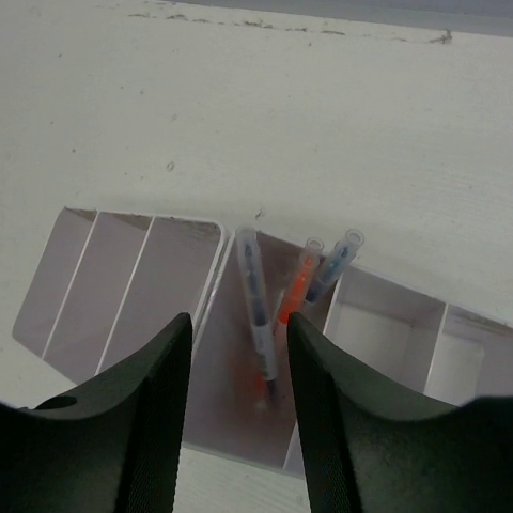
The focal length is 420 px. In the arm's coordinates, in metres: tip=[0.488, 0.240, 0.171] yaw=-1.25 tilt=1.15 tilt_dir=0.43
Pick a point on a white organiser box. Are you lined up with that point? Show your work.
White organiser box: at (492, 332)
Where the gripper would land, going straight down: (261, 326)
Gap right in the image ≈ 0.113 m
Gap up in the image ≈ 0.000 m
Image right, in the arm's axes = (cos(yaw), sin(yaw)) = (cos(-1.25), sin(-1.25)) = (0.315, -0.949)
Image up, in the arm's axes = (-sin(yaw), cos(yaw)) = (0.949, 0.315)
Move = gap right × image right + gap up × image up = 0.113 × (0.315, -0.949) + 0.000 × (0.949, 0.315) = (0.036, -0.107) m
Target = tip + move = (0.488, 0.240) + (0.036, -0.107) = (0.524, 0.133) m
Distance to move = √(0.036² + (-0.107)²) = 0.113 m
Lined up (within 0.02 m)? 0.113 ≥ 0.02, so no
